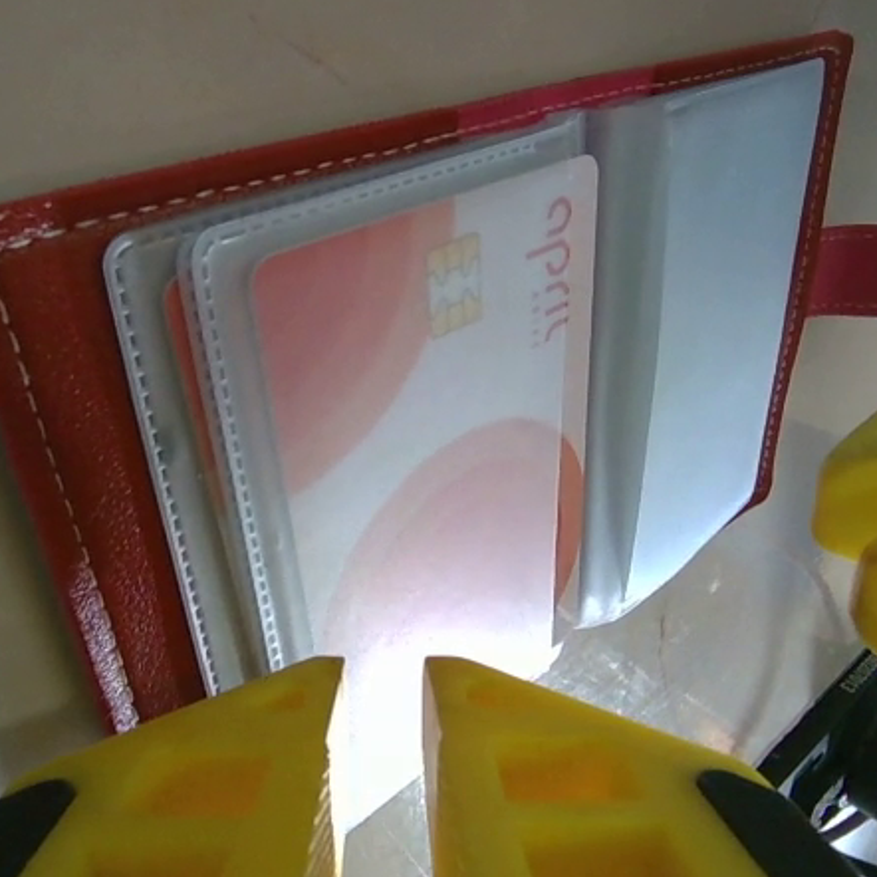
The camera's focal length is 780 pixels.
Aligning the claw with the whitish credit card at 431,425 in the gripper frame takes 6 millimetres to the right and 27 millimetres up.
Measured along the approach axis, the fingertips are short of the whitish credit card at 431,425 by 19 millimetres.
